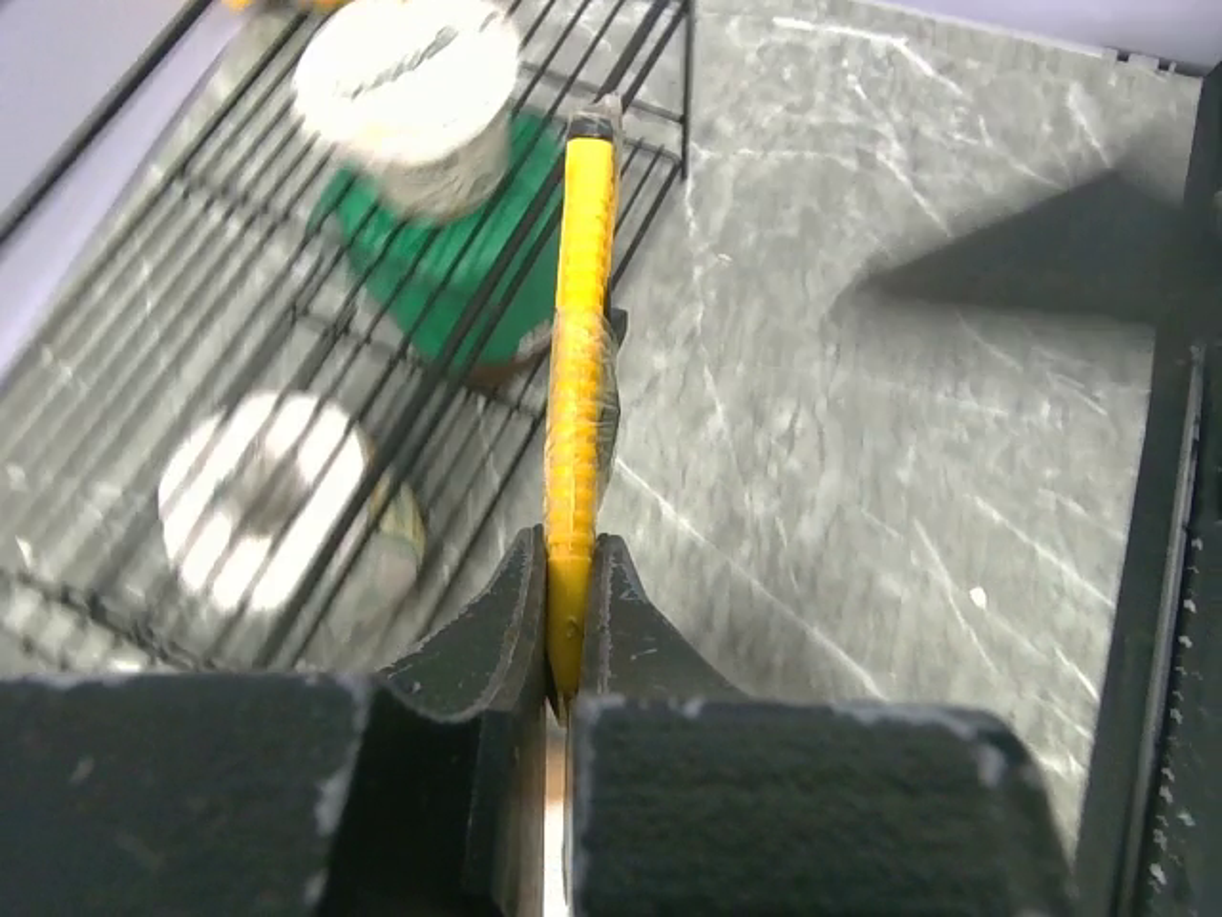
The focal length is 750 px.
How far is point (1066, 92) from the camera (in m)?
0.539
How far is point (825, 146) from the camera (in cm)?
53.0
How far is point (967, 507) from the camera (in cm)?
44.0
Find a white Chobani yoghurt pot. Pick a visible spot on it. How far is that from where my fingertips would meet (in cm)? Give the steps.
Where the fingertips would meet: pixel (578, 552), depth: about 14.9 cm
White Chobani yoghurt pot: pixel (405, 81), depth: about 31.3 cm
Forward = object depth - fingertip depth = 31.3 - 14.9 = 16.4 cm
Right of the fingertips: about -8.0 cm
Down from the fingertips: about -17.9 cm
Distance = sqrt(forward^2 + right^2 + down^2) = sqrt(16.4^2 + (-8.0)^2 + (-17.9)^2) = 25.6 cm
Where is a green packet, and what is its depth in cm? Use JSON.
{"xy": [375, 230], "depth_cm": 36.0}
